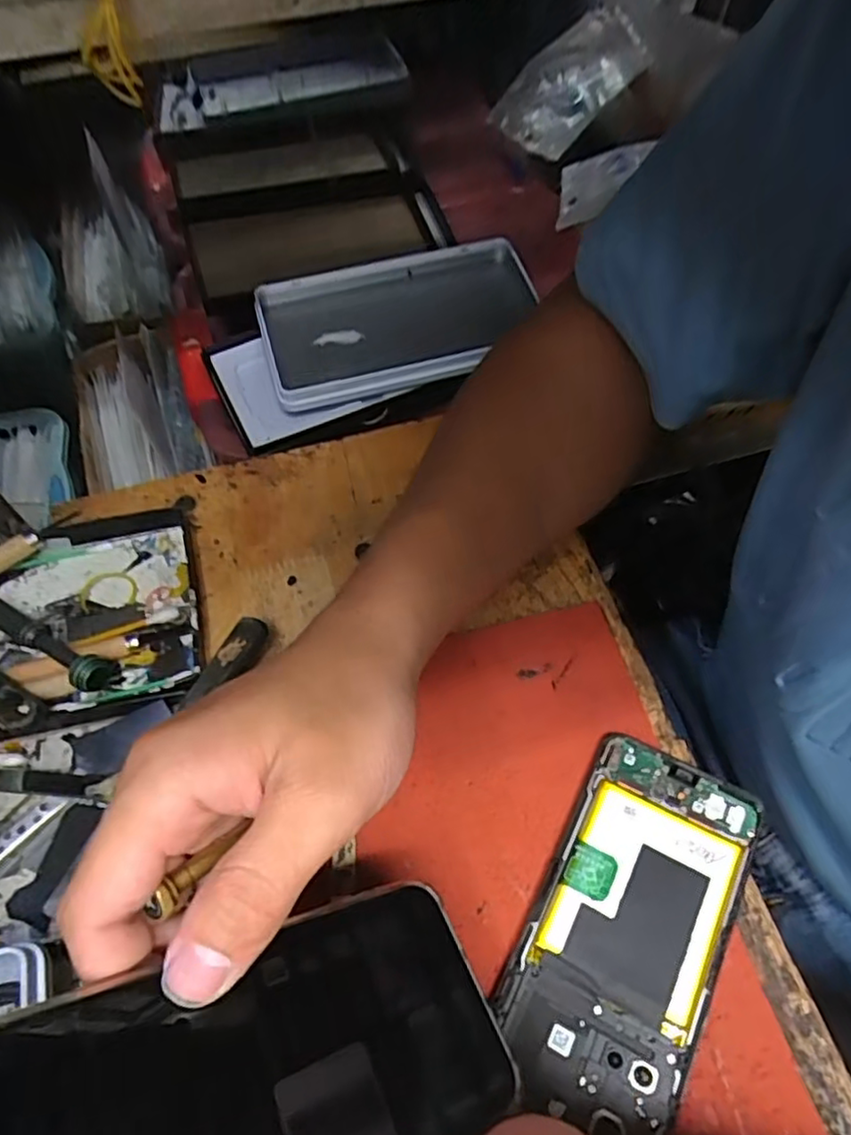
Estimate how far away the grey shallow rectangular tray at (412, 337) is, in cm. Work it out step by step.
Opposite edges: (266, 353), (537, 297)
Real span ~ 18.6 cm
Span in pixels = sqrt((537 - 266)**2 + (353 - 297)**2) = 277 px
Focal length ~ 640 px
Depth = focal length * real span / span in pixels = 640 * 18.6 / 277 = 43.0 cm
